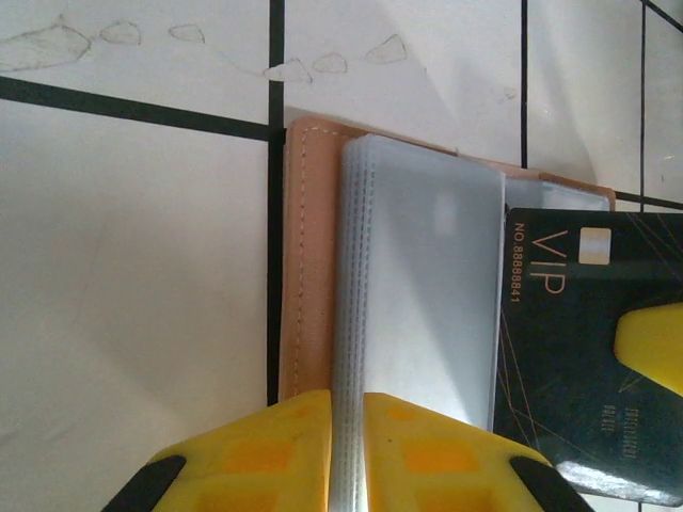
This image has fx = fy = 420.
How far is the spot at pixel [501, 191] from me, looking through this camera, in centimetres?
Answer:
12.7 cm
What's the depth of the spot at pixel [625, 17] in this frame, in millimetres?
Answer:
198 mm
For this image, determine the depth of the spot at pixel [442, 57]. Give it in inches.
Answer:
5.2 in
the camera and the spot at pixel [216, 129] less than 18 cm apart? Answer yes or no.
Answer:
yes
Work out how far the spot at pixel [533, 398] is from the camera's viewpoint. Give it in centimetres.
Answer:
13.0 cm
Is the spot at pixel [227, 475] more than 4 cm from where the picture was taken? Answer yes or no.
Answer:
yes
